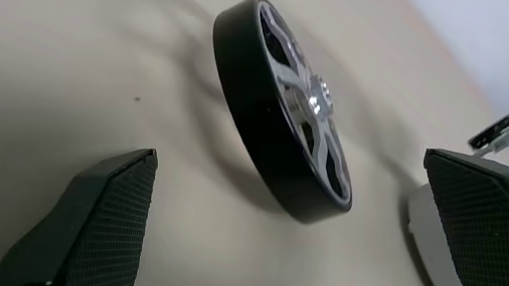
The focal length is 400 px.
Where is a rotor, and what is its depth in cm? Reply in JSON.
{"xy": [284, 113], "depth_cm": 10.2}
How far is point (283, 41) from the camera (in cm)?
13.8
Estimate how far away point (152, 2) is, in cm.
15.0
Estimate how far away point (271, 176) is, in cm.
10.9
